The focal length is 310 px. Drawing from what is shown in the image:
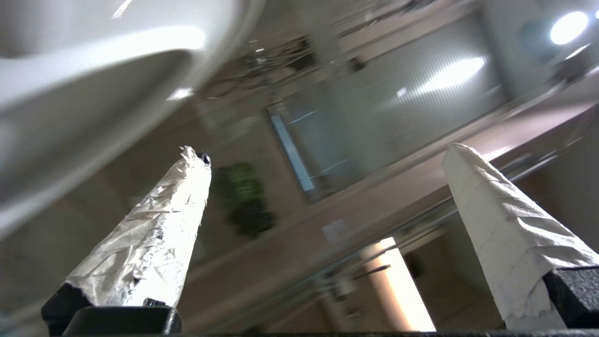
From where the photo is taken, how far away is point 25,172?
30.0 centimetres

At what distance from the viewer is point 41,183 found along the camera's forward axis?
320 millimetres

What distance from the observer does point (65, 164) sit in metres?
0.322

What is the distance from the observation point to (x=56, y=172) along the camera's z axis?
0.322 metres

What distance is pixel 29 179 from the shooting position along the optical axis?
1.016 ft

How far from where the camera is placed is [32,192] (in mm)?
319

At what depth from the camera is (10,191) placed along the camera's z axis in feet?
1.002
